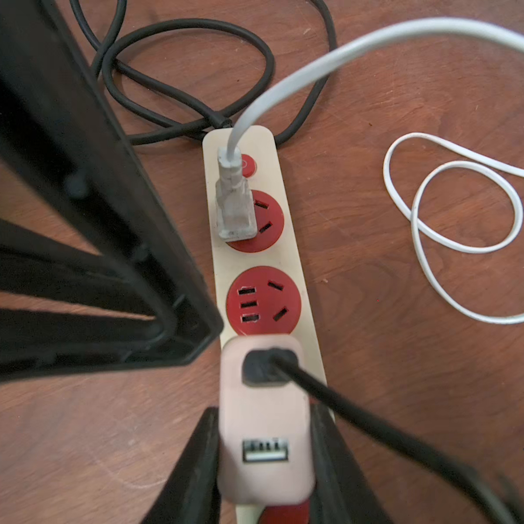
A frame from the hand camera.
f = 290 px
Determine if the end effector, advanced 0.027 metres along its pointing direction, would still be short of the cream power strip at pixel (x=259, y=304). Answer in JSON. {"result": true}
